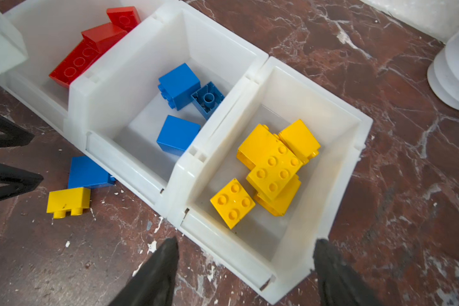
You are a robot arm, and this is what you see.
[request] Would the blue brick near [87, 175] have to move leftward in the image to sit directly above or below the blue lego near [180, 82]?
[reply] no
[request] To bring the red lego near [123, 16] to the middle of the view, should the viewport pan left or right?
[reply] left
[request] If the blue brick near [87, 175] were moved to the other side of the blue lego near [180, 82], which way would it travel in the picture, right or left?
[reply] right
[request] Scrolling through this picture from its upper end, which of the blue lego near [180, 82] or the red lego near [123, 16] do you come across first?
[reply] the red lego
